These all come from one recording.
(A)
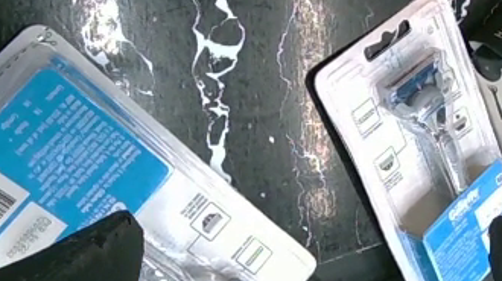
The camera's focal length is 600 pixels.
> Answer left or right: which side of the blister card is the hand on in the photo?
Left
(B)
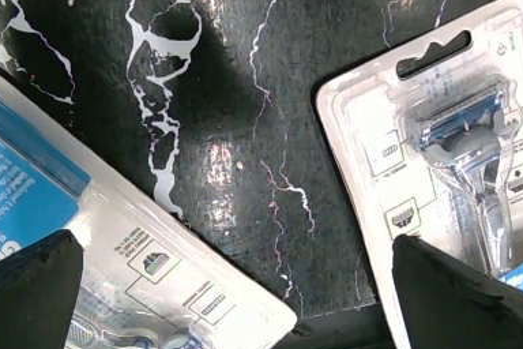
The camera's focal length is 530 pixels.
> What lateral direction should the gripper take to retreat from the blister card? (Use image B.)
Left
